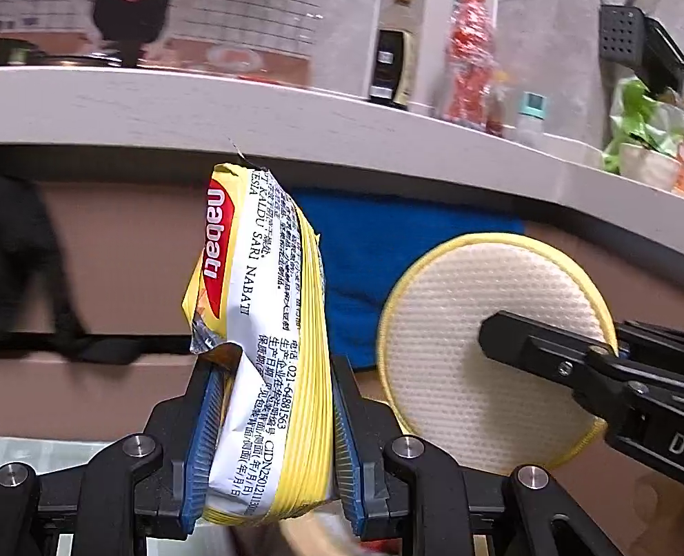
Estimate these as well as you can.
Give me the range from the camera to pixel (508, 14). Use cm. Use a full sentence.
In this image, the depth of pixel (508, 14) is roughly 74 centimeters.
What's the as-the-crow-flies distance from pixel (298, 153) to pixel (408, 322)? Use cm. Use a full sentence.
Measured point to point, pixel (298, 153) and pixel (408, 322) are 16 centimeters apart.
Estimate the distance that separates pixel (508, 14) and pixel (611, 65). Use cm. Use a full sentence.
The actual distance between pixel (508, 14) and pixel (611, 65) is close to 27 centimeters.
